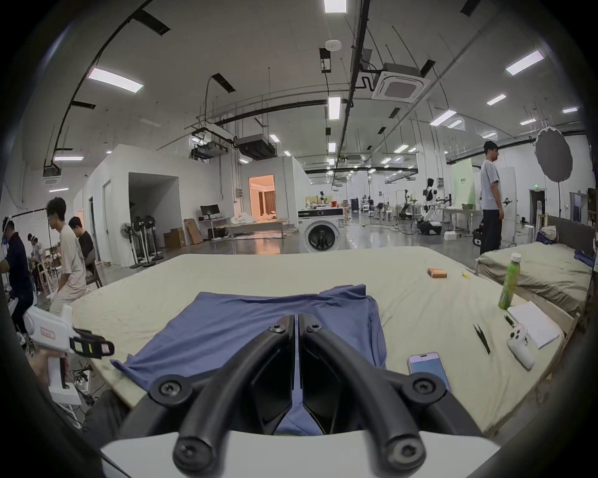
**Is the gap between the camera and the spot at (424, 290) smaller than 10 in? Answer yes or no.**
No

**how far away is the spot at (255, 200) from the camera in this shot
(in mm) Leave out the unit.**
7507

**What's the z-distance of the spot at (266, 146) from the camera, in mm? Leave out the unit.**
5874

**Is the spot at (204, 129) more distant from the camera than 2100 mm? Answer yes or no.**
Yes

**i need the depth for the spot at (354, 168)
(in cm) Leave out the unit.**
768.9

